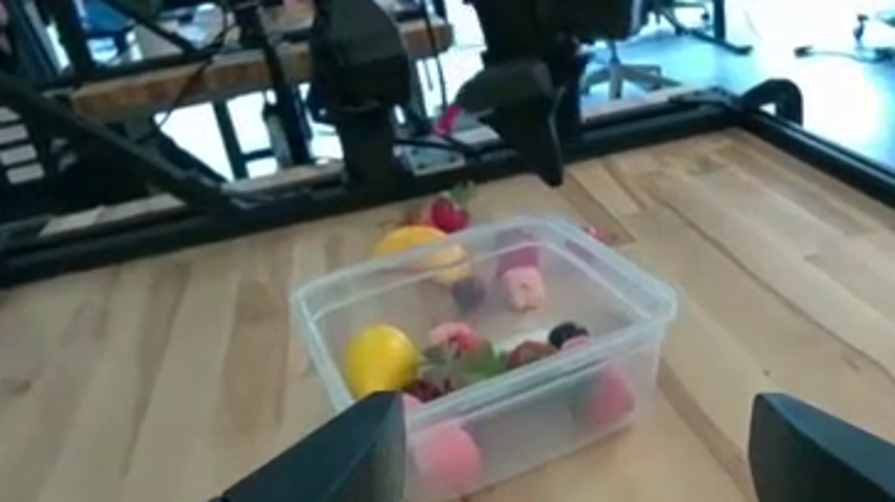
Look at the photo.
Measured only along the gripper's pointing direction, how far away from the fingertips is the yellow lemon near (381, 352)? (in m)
0.299
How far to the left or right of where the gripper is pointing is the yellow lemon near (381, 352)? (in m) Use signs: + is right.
-0.087
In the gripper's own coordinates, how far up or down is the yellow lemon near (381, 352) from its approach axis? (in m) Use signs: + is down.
0.126
